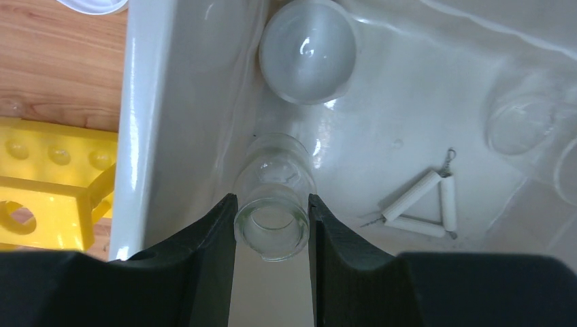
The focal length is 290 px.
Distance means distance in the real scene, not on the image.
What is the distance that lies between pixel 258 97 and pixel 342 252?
0.164 metres

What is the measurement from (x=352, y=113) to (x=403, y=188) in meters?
0.081

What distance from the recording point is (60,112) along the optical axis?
227 mm

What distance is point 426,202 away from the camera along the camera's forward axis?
254mm

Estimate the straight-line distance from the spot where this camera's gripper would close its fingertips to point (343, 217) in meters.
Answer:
0.131

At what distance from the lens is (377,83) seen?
8.50 inches

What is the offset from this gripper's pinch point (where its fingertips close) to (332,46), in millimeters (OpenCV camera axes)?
(37, -96, 45)

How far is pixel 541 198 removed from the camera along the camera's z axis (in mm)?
239

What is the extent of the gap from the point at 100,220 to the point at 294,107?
20.6 cm

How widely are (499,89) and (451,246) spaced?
0.145m

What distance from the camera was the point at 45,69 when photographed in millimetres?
215

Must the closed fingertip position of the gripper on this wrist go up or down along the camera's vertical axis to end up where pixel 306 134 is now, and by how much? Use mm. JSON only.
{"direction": "up", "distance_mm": 41}

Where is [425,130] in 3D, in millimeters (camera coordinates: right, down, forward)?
(110, -25, 229)

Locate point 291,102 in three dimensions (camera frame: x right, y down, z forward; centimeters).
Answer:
(0.4, -4.2, 20.7)

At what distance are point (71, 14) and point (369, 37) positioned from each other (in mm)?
207

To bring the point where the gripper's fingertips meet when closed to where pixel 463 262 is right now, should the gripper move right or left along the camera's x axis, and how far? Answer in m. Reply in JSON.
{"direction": "right", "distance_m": 0.026}

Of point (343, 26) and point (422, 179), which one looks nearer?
point (343, 26)

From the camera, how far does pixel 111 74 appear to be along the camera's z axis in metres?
0.216

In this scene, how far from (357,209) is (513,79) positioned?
0.502 ft

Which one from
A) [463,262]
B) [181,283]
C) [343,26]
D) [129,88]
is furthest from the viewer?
[343,26]

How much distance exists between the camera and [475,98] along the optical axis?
0.719 feet

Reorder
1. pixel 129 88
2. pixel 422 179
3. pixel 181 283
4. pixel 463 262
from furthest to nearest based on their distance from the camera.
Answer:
1. pixel 422 179
2. pixel 129 88
3. pixel 181 283
4. pixel 463 262

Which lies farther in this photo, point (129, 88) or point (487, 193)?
point (487, 193)

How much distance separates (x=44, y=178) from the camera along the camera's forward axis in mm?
234

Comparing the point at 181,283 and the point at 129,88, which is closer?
the point at 181,283

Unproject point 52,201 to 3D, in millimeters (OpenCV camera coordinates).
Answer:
(-122, 21, 152)

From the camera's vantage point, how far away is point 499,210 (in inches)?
10.12
